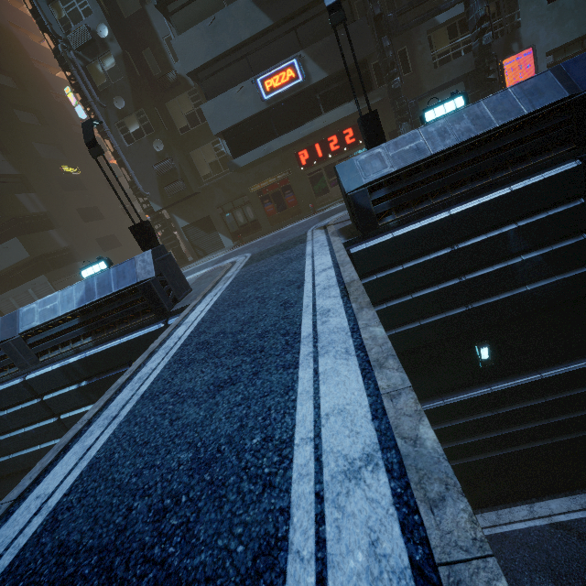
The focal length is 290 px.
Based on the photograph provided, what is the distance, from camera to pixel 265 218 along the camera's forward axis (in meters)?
20.2

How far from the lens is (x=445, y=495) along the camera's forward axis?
1.72 meters

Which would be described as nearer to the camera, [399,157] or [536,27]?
[399,157]

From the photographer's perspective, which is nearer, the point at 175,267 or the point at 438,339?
the point at 438,339

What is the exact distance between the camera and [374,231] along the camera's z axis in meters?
8.23

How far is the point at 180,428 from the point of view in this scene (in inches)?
136

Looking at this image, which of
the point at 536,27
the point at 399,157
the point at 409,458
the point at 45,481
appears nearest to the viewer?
the point at 409,458

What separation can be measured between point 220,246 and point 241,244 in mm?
3050

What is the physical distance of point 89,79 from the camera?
1655cm

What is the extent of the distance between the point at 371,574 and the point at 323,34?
1907 cm

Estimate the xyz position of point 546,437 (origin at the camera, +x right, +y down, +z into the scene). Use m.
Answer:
(8.60, 4.90, 9.95)

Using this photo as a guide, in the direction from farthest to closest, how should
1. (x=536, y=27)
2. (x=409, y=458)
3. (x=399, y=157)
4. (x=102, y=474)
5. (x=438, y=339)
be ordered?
1. (x=536, y=27)
2. (x=438, y=339)
3. (x=399, y=157)
4. (x=102, y=474)
5. (x=409, y=458)

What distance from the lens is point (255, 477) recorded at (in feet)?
7.88

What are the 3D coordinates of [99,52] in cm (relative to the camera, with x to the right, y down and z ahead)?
(-1062, -1318, 1606)

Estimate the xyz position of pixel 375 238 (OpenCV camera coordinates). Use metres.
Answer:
(2.27, -1.49, 8.04)

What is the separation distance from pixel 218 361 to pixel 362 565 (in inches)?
137

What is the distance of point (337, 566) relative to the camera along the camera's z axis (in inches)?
64.7

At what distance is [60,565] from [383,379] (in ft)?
10.2

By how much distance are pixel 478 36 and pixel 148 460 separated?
22.2 metres

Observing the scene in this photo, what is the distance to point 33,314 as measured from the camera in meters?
10.3

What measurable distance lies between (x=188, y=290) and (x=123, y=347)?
9.41 ft

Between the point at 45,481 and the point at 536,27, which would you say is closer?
the point at 45,481

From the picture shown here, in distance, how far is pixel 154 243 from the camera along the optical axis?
11203 mm
